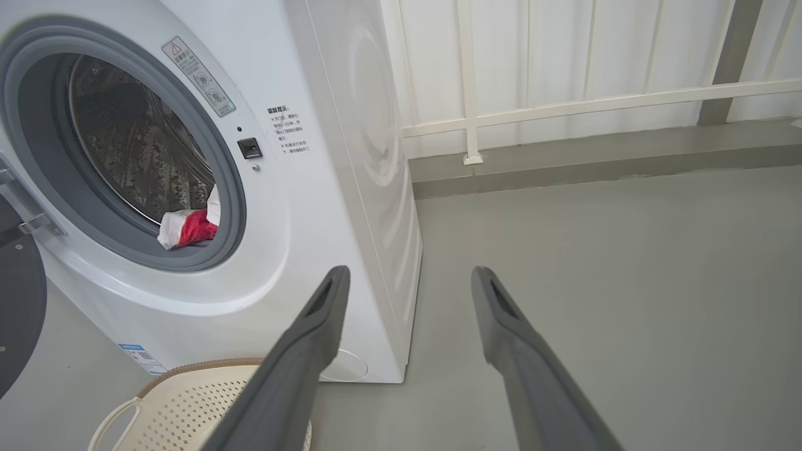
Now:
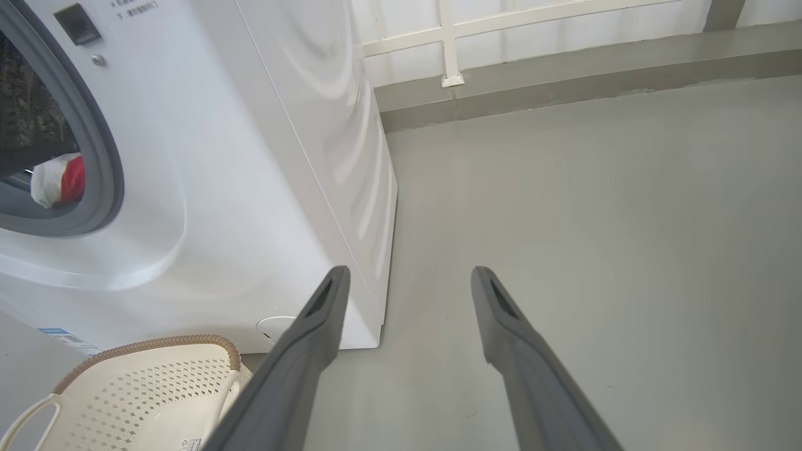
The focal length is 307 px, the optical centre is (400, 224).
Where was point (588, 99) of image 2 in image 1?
[592, 181]
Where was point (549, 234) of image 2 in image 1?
[552, 298]
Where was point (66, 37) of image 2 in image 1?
[240, 154]
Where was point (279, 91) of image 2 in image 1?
[359, 188]
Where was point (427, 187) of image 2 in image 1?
[448, 249]
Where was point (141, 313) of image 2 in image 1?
[216, 337]
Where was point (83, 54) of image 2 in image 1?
[247, 164]
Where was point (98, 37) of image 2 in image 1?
[260, 156]
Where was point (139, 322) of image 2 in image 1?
[211, 344]
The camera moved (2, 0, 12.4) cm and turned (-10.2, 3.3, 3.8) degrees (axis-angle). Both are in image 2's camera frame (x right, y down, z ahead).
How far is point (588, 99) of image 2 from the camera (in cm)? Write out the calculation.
In image 1: (592, 181)
Lens distortion: small
Corrected for the turn = (592, 181) rotated by (10.2, -3.3, -3.8) degrees = (571, 113)
Shift in x = 571 − 588 = -17 px
Pixels from centre = 571 − 400 = 171 px
Depth = (focal length × move right − pixels from centre × move ahead) ÷ shift = (307 × 2 − 171 × 12.4) ÷ (-17) = (614 − 2120.4) ÷ (-17) = -1506.4 ÷ (-17) = 88.6 cm
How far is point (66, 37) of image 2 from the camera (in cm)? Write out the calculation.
In image 1: (240, 154)
Lens distortion: too large to triangulate
Depth by eye ≈ 19.3 cm
